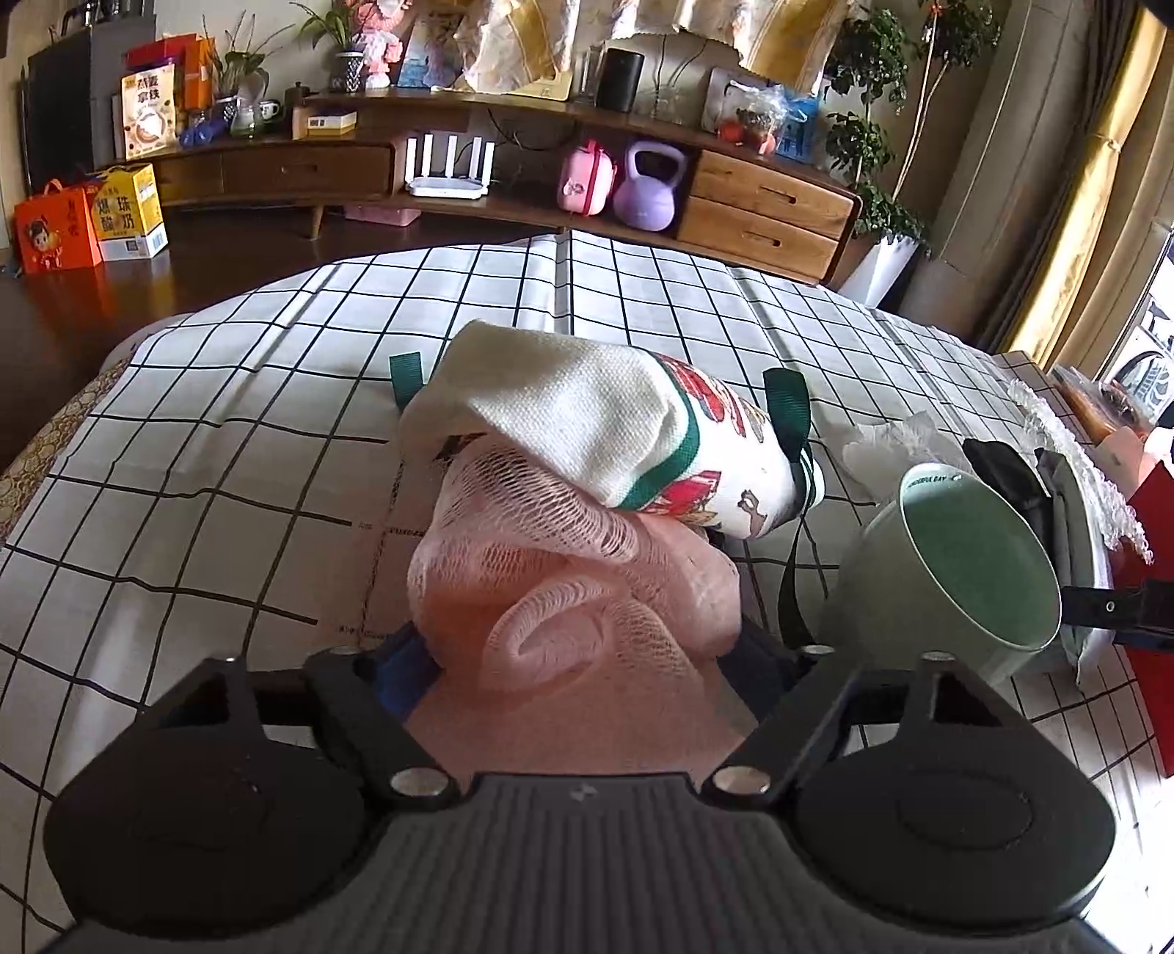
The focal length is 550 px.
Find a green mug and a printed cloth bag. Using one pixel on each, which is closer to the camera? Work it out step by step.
Green mug: at (954, 573), depth ≈ 18.8 cm
Printed cloth bag: at (624, 441), depth ≈ 11.3 cm
Depths: 11.3 < 18.8
Answer: printed cloth bag
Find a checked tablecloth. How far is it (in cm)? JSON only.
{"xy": [221, 456], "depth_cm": 20.6}
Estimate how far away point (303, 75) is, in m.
1.22
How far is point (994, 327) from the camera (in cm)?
136.5
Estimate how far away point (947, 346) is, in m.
0.49
